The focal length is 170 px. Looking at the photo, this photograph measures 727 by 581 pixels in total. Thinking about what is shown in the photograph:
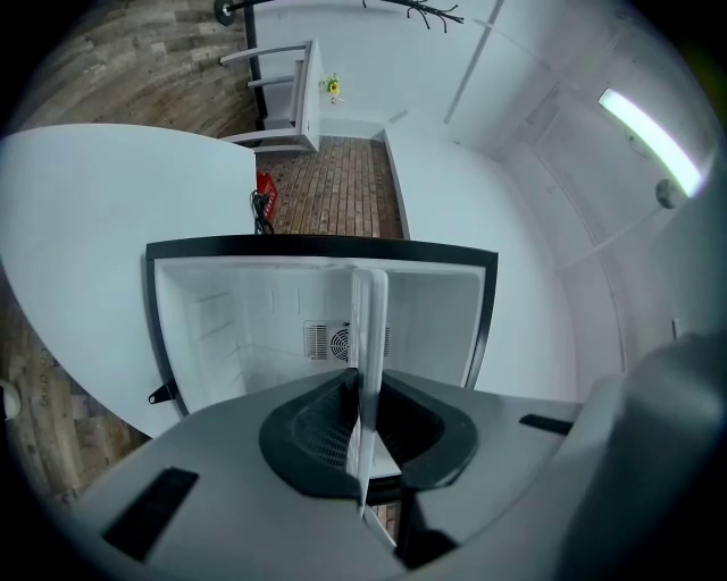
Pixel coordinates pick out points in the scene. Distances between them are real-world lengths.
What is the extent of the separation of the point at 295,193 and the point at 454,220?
45.22 inches

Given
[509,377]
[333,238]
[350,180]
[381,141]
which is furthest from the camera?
[381,141]

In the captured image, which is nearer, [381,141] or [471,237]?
[471,237]

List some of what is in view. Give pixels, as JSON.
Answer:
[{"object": "shelf", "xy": [365, 327]}]

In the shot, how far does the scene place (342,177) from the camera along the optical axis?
1.27 metres

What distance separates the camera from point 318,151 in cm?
137.2

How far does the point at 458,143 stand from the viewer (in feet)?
5.17

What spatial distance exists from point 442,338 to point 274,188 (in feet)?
4.27

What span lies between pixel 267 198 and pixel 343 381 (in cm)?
57.1

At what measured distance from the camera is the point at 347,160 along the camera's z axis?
137.5 centimetres

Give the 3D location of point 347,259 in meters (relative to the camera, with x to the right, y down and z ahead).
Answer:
(-0.014, -0.026, 0.150)

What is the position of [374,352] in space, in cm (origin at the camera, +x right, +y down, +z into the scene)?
(0.6, 3.2, 8.2)

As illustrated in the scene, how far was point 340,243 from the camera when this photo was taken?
0.483ft

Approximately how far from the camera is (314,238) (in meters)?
0.14

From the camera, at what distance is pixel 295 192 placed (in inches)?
44.74

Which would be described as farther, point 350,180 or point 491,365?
point 350,180

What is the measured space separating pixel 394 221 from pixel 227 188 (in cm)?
103.9

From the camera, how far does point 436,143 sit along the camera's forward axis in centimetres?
149.3
